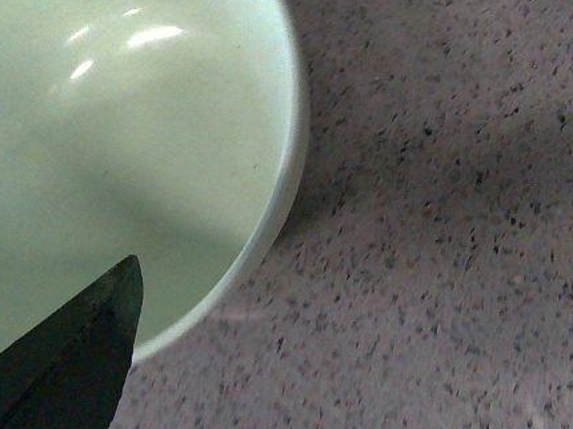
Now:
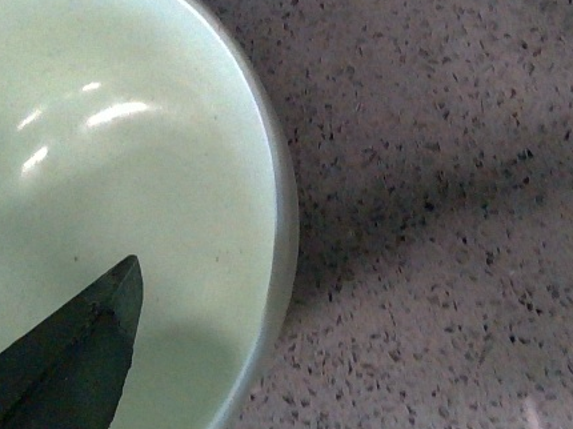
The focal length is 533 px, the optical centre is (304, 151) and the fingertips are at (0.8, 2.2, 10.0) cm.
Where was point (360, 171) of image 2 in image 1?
[366, 100]
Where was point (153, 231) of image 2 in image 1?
[177, 146]
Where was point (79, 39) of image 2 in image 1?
out of view
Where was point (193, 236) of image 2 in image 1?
[213, 152]
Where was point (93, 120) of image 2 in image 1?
[133, 41]
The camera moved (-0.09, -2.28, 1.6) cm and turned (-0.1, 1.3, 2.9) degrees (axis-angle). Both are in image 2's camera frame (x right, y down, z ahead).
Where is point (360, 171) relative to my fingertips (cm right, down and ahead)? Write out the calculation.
Same point in image 1: (366, 100)
Lens distortion: small
Corrected for the turn = (366, 100) rotated by (0.1, -1.3, -2.9) degrees = (351, 96)
Parallax in y = 96 − 171 = -75 px
Pixels from centre = 96 − 151 = -55 px
Depth = (focal length × move down − pixels from centre × move ahead) ÷ parallax = (533 × (-2.28) − (-55) × 1.6) ÷ (-75) = (-1215.24 − (-88)) ÷ (-75) = -1127.24 ÷ (-75) = 15.0 cm
Right of the camera = (x − centre x) × depth ÷ focal length = (360 − 304) × 15.0 ÷ 533 = 1.6 cm
Down from the camera = (y − centre y) × depth ÷ focal length = (171 − 151) × 15.0 ÷ 533 = 0.6 cm
From the fingertips = (right, down, depth) − fingertips = (1.6, 0.6, 15.0) − (0.8, 2.2, 10.0) = (0.8, -1.6, 5.0) cm
Is that point where the fingertips would close? no
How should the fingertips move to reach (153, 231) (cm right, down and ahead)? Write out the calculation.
Same point in image 1: (177, 146)
Lens distortion: small
Corrected for the turn = (177, 146) rotated by (0.1, -1.3, -2.9) degrees = (164, 152)
Parallax in y = 152 − 231 = -79 px
Pixels from centre = 152 − 151 = 1 px
Depth = (focal length × move down − pixels from centre × move ahead) ÷ parallax = (533 × (-2.28) − 1 × 1.6) ÷ (-79) = (-1215.24 − 1.6) ÷ (-79) = -1216.84 ÷ (-79) = 15.4 cm
Right of the camera = (x − centre x) × depth ÷ focal length = (153 − 304) × 15.4 ÷ 533 = -4.4 cm
Down from the camera = (y − centre y) × depth ÷ focal length = (231 − 151) × 15.4 ÷ 533 = 2.3 cm
From the fingertips = (right, down, depth) − fingertips = (-4.4, 2.3, 15.4) − (0.8, 2.2, 10.0) = (-5.2, 0.1, 5.4) cm
Is that point where the fingertips would close? no
